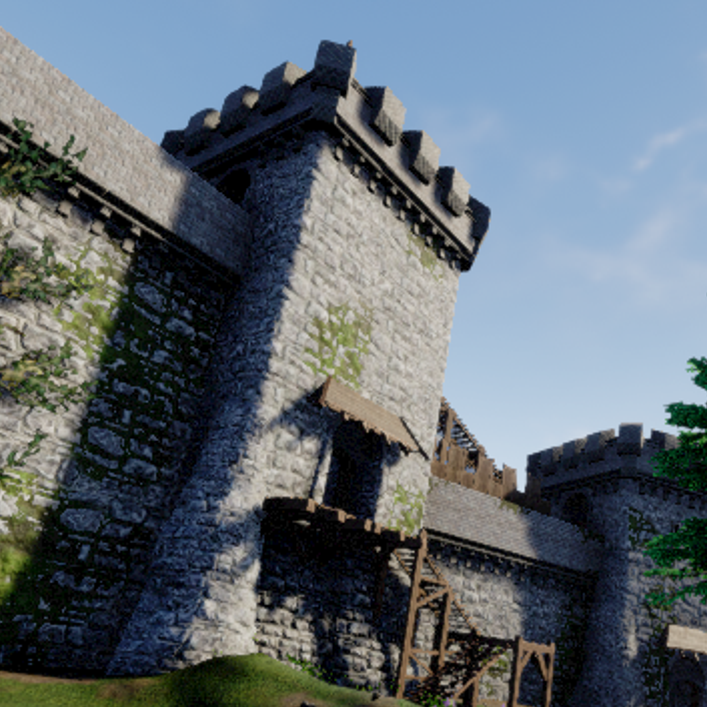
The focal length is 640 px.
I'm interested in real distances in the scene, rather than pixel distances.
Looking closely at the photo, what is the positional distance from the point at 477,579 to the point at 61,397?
21.1m

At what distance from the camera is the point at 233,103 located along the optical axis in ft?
95.3

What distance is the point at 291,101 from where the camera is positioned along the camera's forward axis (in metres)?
26.8

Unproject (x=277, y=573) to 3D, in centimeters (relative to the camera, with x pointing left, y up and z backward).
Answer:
(250, -738, -2104)

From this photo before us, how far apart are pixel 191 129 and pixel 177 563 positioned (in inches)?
788

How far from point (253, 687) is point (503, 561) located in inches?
773

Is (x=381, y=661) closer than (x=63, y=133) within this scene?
No

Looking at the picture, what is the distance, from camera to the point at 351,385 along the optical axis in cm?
2453

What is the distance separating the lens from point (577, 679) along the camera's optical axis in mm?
33107

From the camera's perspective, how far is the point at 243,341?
22981 mm

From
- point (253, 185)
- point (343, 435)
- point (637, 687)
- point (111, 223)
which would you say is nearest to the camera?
point (111, 223)

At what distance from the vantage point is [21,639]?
1774 centimetres

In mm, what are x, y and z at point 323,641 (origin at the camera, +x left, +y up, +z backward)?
(1040, -10090, -21552)

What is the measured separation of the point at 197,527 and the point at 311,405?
589cm

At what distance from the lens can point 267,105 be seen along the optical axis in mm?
27364

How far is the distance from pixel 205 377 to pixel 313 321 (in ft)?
14.0

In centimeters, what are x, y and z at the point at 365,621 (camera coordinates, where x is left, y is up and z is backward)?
(-45, -997, -2280)

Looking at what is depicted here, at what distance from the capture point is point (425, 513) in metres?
29.6

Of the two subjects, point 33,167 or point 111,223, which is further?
point 111,223

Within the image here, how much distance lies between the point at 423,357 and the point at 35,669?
58.9 feet

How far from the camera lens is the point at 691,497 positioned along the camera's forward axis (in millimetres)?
36904

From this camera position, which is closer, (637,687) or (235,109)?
(235,109)

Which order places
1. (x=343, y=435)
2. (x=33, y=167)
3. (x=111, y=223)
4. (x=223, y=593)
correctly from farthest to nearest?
(x=343, y=435)
(x=111, y=223)
(x=33, y=167)
(x=223, y=593)
